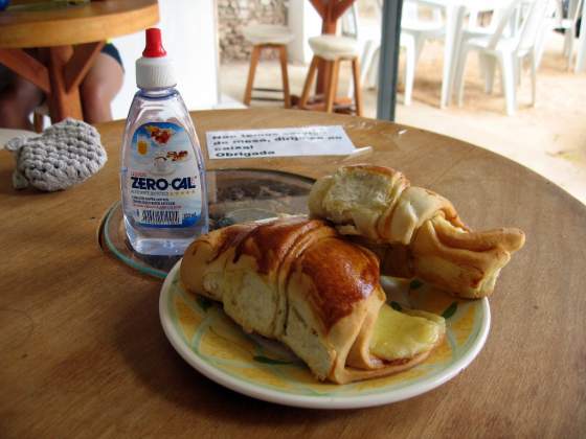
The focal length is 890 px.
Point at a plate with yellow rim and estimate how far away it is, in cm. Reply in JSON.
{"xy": [291, 374], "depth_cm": 46.1}
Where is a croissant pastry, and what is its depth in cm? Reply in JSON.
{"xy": [310, 296], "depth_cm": 45.6}
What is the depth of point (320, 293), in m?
0.453
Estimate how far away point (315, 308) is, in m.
0.453
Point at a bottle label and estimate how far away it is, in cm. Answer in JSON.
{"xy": [163, 177], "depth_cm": 55.6}
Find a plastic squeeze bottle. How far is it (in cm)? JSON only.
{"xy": [160, 162], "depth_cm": 55.4}
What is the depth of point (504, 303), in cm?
53.3
